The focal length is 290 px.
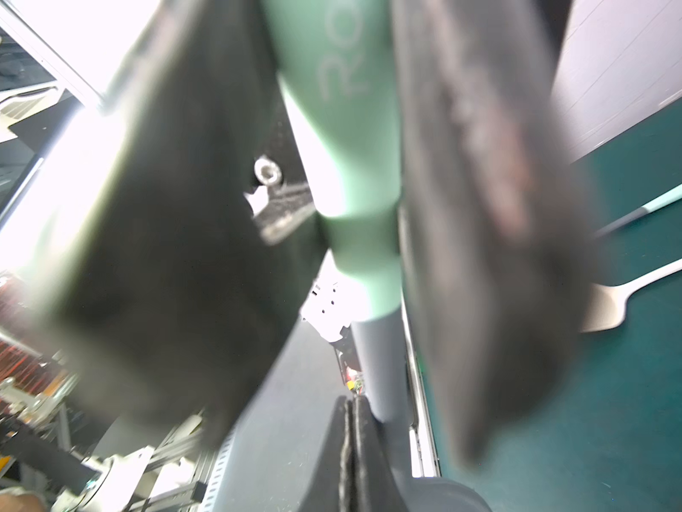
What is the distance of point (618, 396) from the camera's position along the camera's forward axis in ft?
1.004

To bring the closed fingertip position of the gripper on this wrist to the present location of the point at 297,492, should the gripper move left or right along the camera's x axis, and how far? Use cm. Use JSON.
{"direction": "left", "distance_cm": 7.1}

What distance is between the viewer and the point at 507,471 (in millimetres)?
324

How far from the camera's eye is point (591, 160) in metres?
0.542

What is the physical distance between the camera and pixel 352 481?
0.065 m

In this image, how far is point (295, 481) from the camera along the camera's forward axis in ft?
1.583

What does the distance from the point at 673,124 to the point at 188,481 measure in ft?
3.728

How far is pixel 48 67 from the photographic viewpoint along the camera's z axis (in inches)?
21.05

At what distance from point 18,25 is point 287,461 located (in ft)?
2.826

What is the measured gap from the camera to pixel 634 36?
18.53 inches

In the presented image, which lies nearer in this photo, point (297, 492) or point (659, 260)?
point (659, 260)

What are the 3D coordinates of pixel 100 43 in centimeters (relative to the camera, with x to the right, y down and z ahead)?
(-42.9, -35.2, 51.3)

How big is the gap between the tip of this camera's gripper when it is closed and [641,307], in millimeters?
441

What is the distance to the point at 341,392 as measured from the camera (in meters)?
0.540

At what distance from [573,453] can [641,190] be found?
15.52 inches

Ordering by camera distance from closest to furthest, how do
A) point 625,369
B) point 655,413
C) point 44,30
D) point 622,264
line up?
1. point 655,413
2. point 625,369
3. point 622,264
4. point 44,30

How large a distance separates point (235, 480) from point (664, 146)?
94.7 centimetres

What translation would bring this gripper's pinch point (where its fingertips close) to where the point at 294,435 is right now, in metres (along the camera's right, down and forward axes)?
(-0.088, 0.264, 0.449)

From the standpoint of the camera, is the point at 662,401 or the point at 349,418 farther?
the point at 662,401

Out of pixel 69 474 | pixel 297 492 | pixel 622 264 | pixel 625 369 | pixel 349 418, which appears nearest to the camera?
pixel 349 418

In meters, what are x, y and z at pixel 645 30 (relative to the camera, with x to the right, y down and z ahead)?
(0.518, -0.358, 0.466)

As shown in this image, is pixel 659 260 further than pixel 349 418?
Yes

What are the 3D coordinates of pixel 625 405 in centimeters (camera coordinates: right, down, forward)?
(30.0, 14.7, 29.9)

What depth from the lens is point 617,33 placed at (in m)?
0.471

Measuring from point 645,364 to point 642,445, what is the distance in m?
0.082

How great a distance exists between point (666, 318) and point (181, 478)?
0.892 meters

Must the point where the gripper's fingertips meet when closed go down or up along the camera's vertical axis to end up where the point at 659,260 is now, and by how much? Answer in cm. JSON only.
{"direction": "up", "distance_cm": 4.3}
